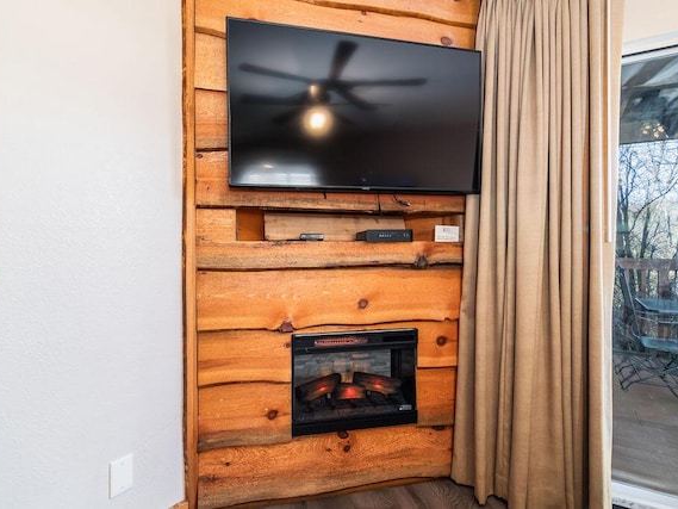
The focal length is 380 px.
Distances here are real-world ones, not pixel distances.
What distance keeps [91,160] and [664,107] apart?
7.70ft

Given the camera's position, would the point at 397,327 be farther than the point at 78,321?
Yes

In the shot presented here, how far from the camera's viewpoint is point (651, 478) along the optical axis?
69.1 inches

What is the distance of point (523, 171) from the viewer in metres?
1.65

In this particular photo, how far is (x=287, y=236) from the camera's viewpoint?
1762 millimetres

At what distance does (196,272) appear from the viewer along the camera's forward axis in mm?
1614

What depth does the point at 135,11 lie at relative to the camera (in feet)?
4.53

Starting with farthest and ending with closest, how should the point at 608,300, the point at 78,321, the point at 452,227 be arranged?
the point at 452,227, the point at 608,300, the point at 78,321

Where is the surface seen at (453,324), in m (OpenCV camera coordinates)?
(0.56, 0.35, 1.87)

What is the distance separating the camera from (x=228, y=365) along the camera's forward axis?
1.65 metres

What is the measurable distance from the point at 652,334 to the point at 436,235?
1090 millimetres

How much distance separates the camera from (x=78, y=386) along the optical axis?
49.5 inches

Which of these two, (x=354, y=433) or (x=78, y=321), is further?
(x=354, y=433)

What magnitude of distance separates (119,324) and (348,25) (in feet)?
5.12

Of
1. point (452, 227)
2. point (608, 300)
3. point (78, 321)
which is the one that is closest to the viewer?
point (78, 321)

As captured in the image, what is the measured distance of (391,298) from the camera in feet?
5.90

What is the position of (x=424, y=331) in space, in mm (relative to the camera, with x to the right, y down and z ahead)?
(413, 372, 1837)

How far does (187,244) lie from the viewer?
5.20 feet

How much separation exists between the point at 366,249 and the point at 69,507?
54.9 inches

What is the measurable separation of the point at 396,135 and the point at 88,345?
1.43m

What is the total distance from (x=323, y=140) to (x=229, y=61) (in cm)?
48

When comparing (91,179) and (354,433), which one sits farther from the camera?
(354,433)

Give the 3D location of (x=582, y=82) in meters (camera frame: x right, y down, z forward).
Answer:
(0.99, -0.70, 1.55)
